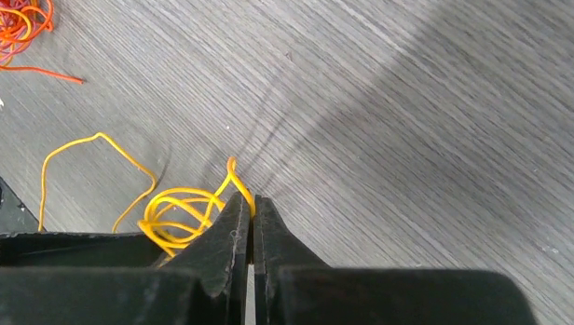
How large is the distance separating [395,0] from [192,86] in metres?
0.106

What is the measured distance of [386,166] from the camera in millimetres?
165

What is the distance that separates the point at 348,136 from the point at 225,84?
6.4cm

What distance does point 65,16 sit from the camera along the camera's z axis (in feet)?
0.756

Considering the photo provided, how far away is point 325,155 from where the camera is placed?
177mm

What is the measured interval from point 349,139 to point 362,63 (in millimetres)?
31

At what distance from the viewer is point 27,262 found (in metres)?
0.178

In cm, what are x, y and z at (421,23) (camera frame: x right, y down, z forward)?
(4.5, -4.7, 13.8)

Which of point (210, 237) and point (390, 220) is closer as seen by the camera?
point (210, 237)

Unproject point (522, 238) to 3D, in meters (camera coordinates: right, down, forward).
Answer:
(0.084, 0.027, 0.150)

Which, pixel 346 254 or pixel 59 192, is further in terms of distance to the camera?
pixel 59 192

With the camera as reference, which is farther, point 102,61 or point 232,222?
point 102,61

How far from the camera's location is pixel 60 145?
0.962 ft

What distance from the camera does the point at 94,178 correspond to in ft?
0.934

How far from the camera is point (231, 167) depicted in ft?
0.678

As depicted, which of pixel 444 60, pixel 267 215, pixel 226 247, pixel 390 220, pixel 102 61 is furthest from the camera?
pixel 102 61

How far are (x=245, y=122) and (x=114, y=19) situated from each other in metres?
0.096

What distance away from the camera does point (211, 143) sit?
0.689 feet

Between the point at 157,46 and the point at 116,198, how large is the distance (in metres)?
0.129

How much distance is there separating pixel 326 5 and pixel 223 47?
54mm

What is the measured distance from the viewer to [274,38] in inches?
6.58

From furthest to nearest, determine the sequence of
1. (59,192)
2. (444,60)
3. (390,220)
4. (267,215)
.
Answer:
(59,192) > (390,220) > (444,60) > (267,215)

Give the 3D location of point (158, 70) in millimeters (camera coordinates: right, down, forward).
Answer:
(-68, -49, 208)
